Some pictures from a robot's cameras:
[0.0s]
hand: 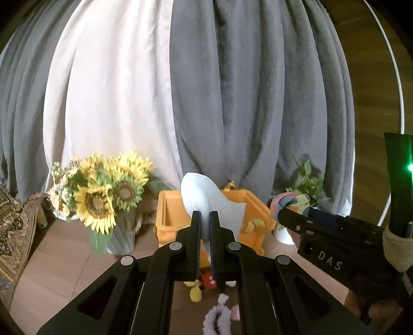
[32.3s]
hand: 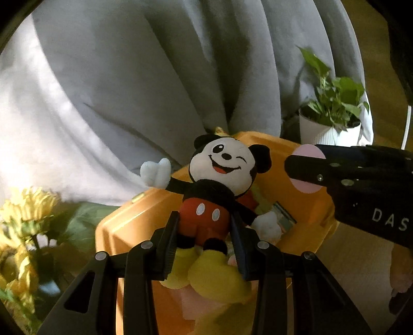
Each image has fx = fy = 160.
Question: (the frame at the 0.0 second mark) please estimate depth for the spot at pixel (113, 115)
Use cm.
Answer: 38

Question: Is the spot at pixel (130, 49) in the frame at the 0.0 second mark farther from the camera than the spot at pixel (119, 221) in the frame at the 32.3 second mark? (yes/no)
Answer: yes

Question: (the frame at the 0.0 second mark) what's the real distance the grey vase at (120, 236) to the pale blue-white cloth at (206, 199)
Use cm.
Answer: 31

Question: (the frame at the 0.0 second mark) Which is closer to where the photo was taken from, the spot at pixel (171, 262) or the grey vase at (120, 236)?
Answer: spot at pixel (171, 262)

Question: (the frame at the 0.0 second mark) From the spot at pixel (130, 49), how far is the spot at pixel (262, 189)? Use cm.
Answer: 61

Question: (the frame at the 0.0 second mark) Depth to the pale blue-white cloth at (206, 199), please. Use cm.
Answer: 14

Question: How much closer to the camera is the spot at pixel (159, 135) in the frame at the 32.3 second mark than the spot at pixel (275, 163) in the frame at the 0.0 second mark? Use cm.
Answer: 28

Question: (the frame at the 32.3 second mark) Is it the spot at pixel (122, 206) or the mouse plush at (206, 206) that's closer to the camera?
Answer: mouse plush at (206, 206)

